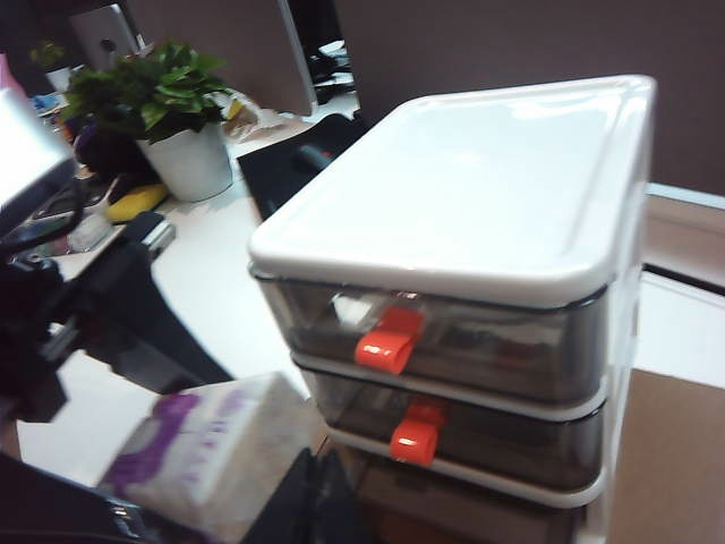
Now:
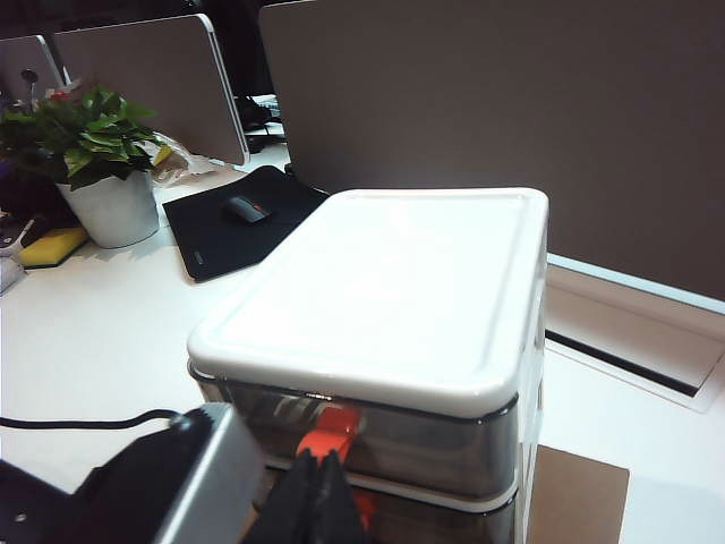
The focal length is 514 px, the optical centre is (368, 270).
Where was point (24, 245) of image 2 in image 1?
[110, 202]
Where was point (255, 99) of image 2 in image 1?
[322, 49]
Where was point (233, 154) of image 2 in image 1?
[301, 105]
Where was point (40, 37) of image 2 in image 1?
[115, 6]
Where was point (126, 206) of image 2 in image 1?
[201, 160]
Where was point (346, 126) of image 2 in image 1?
[415, 60]
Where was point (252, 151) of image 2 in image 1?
[319, 101]
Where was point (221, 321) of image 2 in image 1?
[283, 222]
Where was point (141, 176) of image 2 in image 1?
[213, 129]
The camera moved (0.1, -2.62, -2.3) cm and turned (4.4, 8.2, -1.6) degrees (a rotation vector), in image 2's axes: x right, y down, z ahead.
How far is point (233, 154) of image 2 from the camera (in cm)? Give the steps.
In image 1: (301, 105)
Lens distortion: small
With the camera's turn undone = (301, 105) rotated by (-4.4, -8.2, 1.6) degrees = (231, 141)
Parallax in y = 141 − 154 = -13 px
Pixels from centre = 141 − 270 = -129 px
Depth = (focal length × move down − pixels from centre × move ahead) / parallax = (514 × (-2.62) − (-129) × (-2.3)) / (-13) = (-1346.68 − 296.7) / (-13) = -1643.38 / (-13) = 126.4 cm
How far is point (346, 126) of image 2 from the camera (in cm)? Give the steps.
In image 1: (415, 60)
Lens distortion: small
With the camera's turn undone = (415, 60) rotated by (-4.4, -8.2, 1.6) degrees = (346, 106)
Parallax in y = 106 − 126 = -20 px
Pixels from centre = 106 − 270 = -164 px
Depth = (focal length × move down − pixels from centre × move ahead) / parallax = (514 × (-2.62) − (-164) × (-2.3)) / (-20) = (-1346.68 − 377.2) / (-20) = -1723.88 / (-20) = 86.2 cm
